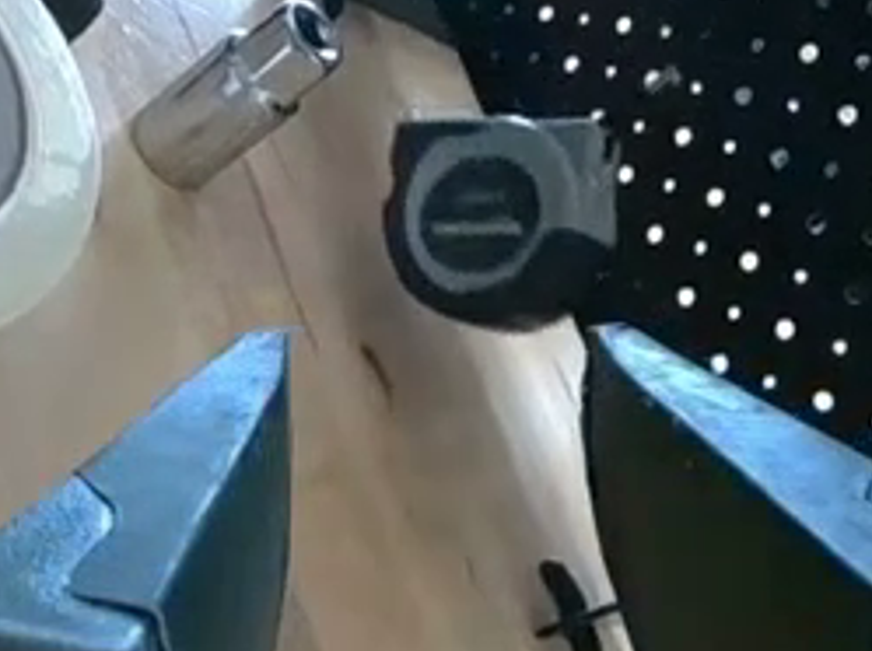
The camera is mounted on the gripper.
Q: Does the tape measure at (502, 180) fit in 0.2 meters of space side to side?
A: Yep
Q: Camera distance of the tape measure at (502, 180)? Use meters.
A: ~0.326 meters
